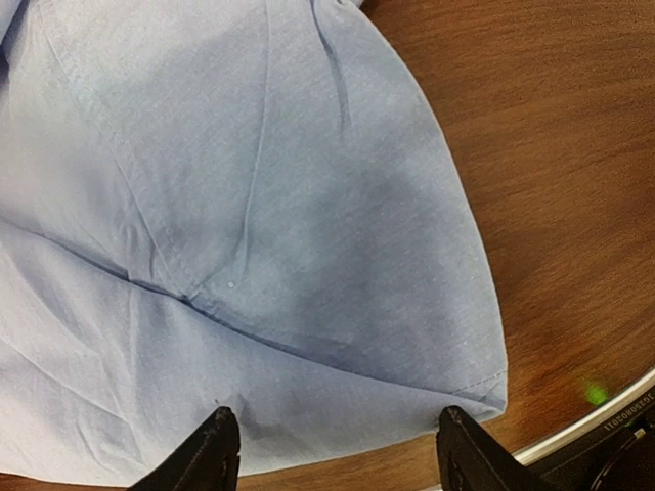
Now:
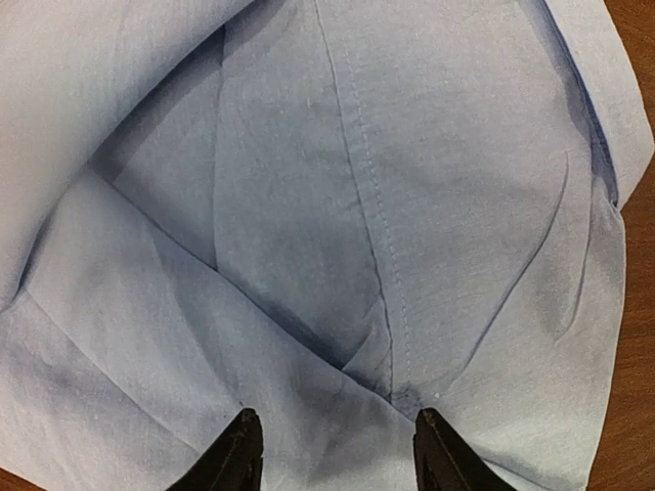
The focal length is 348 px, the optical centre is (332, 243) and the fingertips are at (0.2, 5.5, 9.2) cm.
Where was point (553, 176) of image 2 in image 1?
[248, 10]
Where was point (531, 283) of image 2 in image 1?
[278, 128]
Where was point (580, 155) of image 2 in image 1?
out of view
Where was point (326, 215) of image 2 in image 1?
[85, 155]
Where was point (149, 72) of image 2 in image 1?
out of view
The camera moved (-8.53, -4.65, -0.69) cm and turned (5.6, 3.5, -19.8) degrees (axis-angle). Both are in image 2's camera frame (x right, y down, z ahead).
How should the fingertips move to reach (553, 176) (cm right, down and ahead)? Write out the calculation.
Same point in image 1: (248, 10)
Lens distortion: too large to triangulate
Depth: about 10.8 cm
Right of the camera: about 8.1 cm
Down from the camera: about -2.5 cm
Offset = (right, down, depth) - fingertips = (8.1, -2.5, 10.8) - (0.2, 5.5, 9.2) = (7.9, -8.0, 1.6) cm
Between the fingers? no
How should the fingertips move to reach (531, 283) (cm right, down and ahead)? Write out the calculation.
Same point in image 1: (278, 128)
Lens distortion: too large to triangulate
Depth: about 11.3 cm
Right of the camera: about 7.3 cm
Down from the camera: about 1.5 cm
Offset = (right, down, depth) - fingertips = (7.3, 1.5, 11.3) - (0.2, 5.5, 9.2) = (7.1, -4.0, 2.1) cm
Between the fingers? no
